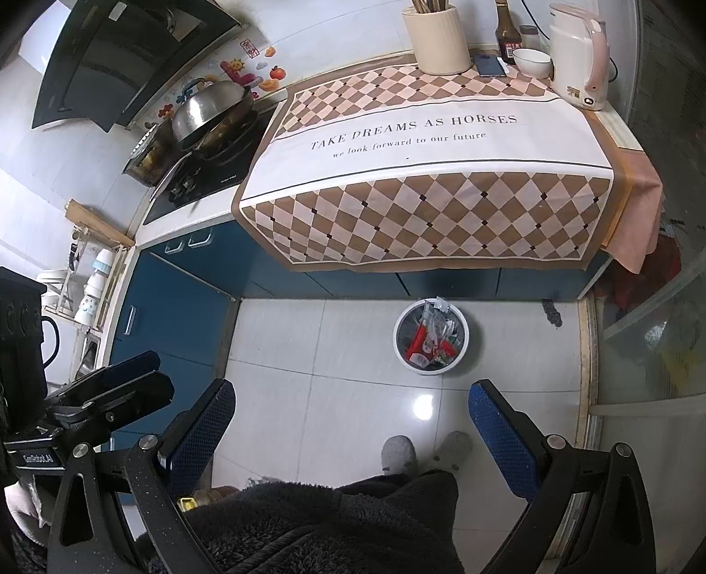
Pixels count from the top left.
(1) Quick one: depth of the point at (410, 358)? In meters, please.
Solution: roughly 0.859 meters
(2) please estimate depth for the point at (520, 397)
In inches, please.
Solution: roughly 34.1 inches
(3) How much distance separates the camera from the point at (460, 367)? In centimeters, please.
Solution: roughly 100.6 centimeters
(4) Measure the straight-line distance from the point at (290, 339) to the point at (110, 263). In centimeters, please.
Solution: roughly 98.0 centimeters
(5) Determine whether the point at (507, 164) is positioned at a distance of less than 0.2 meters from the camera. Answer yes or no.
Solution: no
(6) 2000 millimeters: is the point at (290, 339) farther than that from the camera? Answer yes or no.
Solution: no
